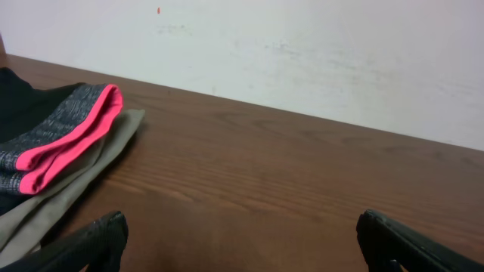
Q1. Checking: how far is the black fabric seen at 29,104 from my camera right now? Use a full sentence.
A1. From the lens, the black fabric seen at 29,104 is about 29.0 centimeters away.

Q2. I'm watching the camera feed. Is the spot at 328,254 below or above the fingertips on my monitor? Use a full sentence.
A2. In the image, the spot at 328,254 is below the fingertips.

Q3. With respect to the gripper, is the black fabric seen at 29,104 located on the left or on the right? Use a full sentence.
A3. To reach the black fabric seen at 29,104, the hand has to go left.

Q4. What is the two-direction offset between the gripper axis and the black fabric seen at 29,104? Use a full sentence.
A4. Aligning the claw with the black fabric seen at 29,104 in the end effector's frame takes 25.6 centimeters to the left and 2.1 centimeters down.

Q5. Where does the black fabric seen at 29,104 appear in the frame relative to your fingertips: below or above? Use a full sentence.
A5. In the frame, the black fabric seen at 29,104 is above the fingertips.

